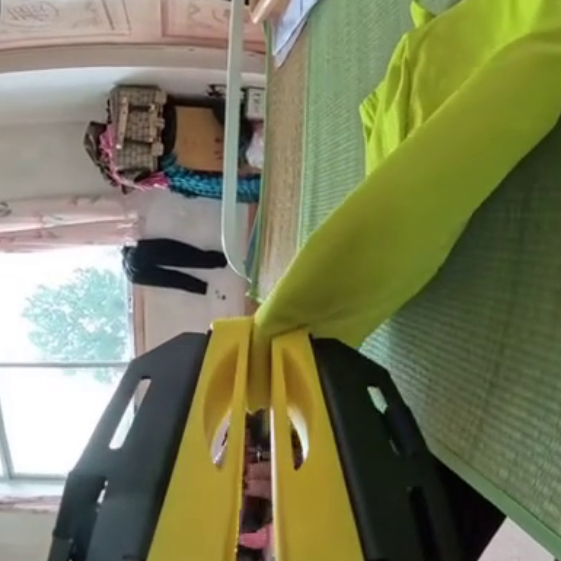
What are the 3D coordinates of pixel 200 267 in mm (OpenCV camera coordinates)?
(-750, -132, 3805)

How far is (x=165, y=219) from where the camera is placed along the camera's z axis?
149.21 inches

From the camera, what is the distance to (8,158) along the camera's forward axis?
3278 mm

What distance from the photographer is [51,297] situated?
3835mm

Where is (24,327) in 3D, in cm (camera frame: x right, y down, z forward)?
(-274.7, 43.3, 383.3)

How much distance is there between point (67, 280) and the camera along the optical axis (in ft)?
12.575

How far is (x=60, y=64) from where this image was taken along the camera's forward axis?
93.14 inches

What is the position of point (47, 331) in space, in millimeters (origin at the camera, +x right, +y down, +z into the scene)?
(-2493, 491, 3911)

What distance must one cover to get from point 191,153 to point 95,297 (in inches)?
71.98

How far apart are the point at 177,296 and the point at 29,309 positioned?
64.25 inches

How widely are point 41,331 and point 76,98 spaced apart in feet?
7.959

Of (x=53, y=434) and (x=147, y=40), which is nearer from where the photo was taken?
(x=147, y=40)

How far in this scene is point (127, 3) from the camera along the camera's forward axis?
1.968m

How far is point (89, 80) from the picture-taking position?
8.897 ft

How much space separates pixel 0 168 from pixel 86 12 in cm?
207.4

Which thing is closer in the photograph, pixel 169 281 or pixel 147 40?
pixel 147 40

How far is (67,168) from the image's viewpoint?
347.1cm

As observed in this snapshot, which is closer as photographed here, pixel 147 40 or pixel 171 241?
pixel 147 40

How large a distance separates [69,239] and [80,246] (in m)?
0.134

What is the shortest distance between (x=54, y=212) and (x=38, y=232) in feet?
0.936

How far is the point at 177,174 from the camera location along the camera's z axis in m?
3.254
